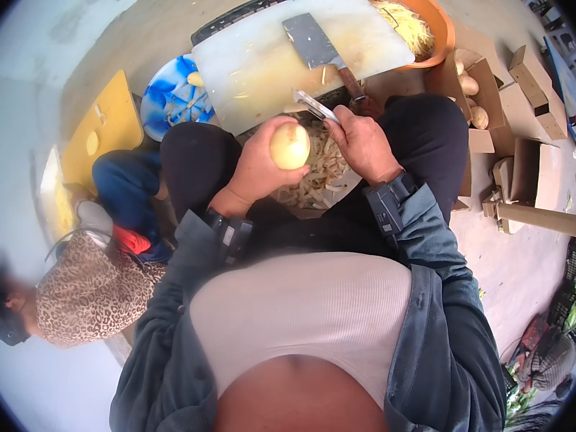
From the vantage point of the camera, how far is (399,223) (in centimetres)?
25.7

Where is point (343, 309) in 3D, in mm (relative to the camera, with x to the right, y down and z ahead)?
(47, 79, 171)

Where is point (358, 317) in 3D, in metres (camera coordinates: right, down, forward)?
(0.059, 0.085, 0.164)

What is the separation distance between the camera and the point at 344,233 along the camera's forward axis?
1.004 feet

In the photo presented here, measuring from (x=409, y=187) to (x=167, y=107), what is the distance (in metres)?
0.979

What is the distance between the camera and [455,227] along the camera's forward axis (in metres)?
0.730

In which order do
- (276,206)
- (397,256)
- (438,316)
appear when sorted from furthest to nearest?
(276,206) → (397,256) → (438,316)

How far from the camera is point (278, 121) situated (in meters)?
0.293

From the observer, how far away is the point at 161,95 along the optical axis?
73.7 cm

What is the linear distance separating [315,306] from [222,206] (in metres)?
0.195

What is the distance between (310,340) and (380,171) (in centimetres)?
22.6

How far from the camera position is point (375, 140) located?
0.890ft

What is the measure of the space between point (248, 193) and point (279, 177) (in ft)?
0.159

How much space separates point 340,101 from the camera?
645 mm

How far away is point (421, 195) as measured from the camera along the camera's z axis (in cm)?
25.9

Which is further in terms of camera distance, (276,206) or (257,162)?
(276,206)

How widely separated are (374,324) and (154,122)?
37.18 inches

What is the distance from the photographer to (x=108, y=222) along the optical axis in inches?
16.11

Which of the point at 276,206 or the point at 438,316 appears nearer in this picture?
the point at 438,316

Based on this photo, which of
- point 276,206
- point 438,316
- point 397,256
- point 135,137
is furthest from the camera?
point 135,137

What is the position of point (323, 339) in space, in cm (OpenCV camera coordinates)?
(2.9, 10.0, 15.7)

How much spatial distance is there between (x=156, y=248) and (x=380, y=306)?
25.50 inches
